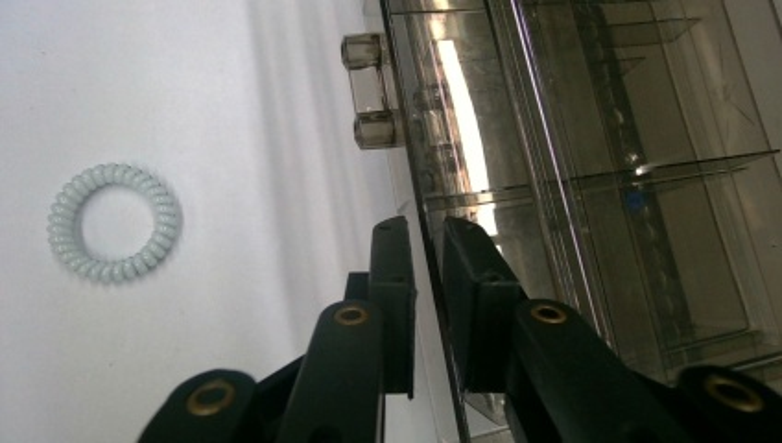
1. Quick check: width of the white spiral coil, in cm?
Around 5.6 cm, I'd say.
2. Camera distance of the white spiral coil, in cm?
The camera is 17.6 cm from the white spiral coil.
